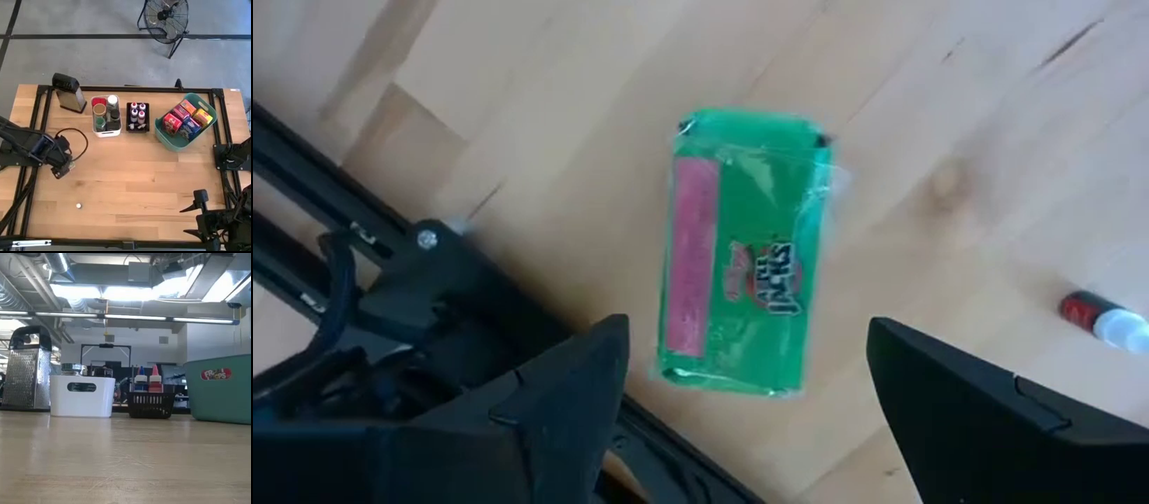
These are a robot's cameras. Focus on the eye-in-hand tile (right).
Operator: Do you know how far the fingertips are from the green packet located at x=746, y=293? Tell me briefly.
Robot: 0.5 in, roughly.
